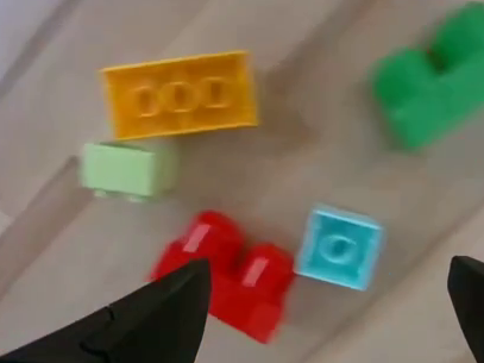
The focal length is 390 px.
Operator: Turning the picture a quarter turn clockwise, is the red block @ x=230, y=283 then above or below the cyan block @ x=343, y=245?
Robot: Above.
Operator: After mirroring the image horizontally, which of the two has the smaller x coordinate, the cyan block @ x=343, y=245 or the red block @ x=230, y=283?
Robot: The cyan block.
